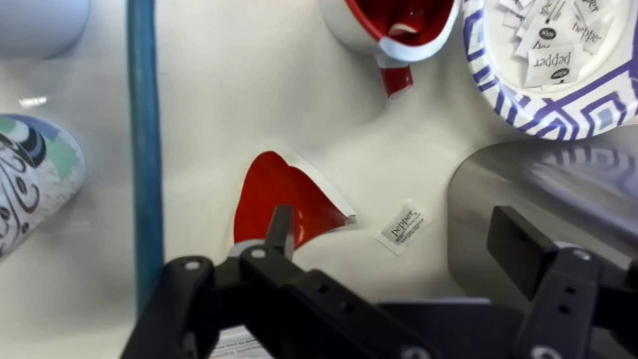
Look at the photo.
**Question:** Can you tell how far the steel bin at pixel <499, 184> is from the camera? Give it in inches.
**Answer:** Along the camera's viewing axis, the steel bin at pixel <499, 184> is 8.9 inches out.

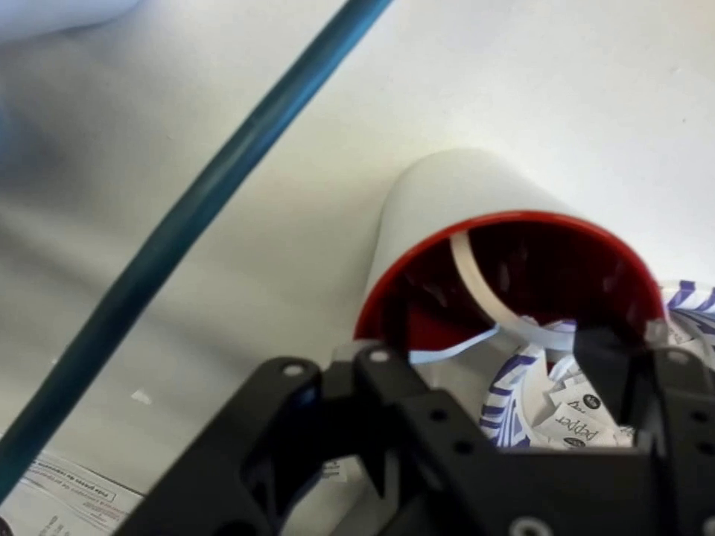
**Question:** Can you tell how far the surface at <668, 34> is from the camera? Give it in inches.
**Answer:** Along the camera's viewing axis, the surface at <668, 34> is 8.3 inches out.

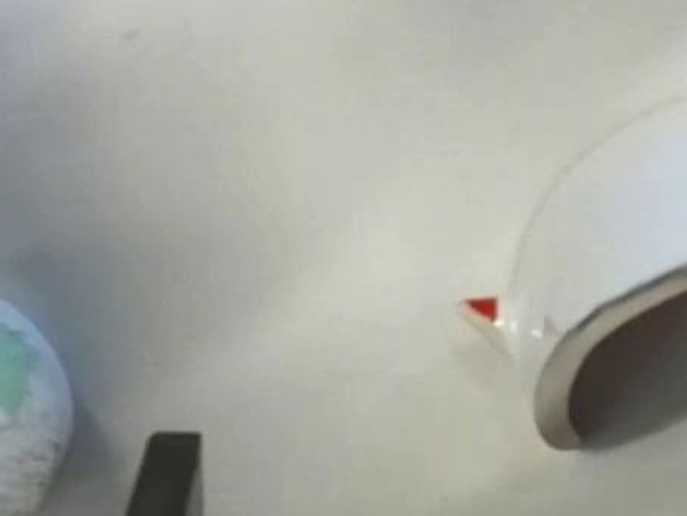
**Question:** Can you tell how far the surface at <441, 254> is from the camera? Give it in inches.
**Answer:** Along the camera's viewing axis, the surface at <441, 254> is 9.4 inches out.

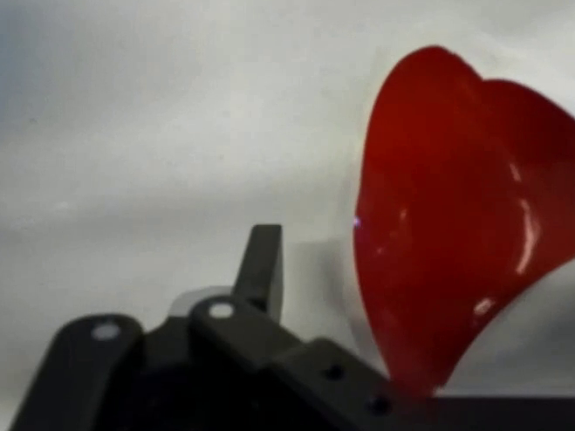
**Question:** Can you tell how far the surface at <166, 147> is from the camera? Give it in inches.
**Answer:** Along the camera's viewing axis, the surface at <166, 147> is 7.1 inches out.

